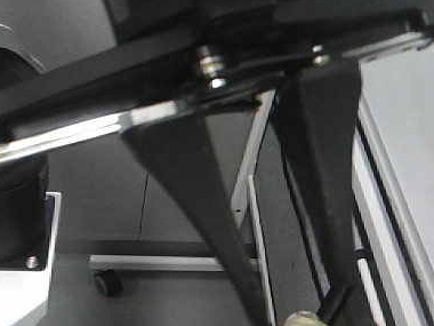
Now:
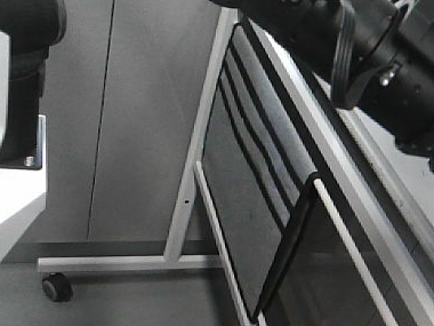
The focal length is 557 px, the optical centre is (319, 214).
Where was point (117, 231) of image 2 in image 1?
[168, 232]
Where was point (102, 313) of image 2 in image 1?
[150, 312]
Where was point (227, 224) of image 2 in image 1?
[272, 259]
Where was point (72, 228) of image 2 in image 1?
[124, 227]
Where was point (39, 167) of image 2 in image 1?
[43, 267]
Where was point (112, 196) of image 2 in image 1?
[164, 200]
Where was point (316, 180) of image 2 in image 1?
[360, 262]
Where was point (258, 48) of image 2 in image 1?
hidden
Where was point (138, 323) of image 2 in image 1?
[185, 324]
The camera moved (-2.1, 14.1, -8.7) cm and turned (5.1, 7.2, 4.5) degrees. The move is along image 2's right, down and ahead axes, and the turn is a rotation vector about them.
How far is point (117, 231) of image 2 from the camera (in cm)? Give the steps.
Same point in image 1: (168, 232)
Lens distortion: small
Without the rotation = (168, 232) rotated by (-5.1, -7.2, -4.5) degrees = (92, 299)
Shift in y = 299 - 231 = 68 px
Pixels from centre = 299 - 214 = 85 px
Depth = (focal length * move down - pixels from centre * move ahead) / shift = (557 * 14.1 - 85 * (-8.7)) / 68 = (7853.7 - (-739.5)) / 68 = 8593.2 / 68 = 126.4 cm
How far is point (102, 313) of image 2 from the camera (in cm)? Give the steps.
Same point in image 1: (150, 312)
Lens distortion: small
Without the rotation = (150, 312) rotated by (-5.1, -7.2, -4.5) degrees = (76, 387)
Shift in y = 387 - 313 = 74 px
Pixels from centre = 387 - 214 = 173 px
Depth = (focal length * move down - pixels from centre * move ahead) / shift = (557 * 14.1 - 173 * (-8.7)) / 74 = (7853.7 - (-1505.1)) / 74 = 9358.8 / 74 = 126.5 cm
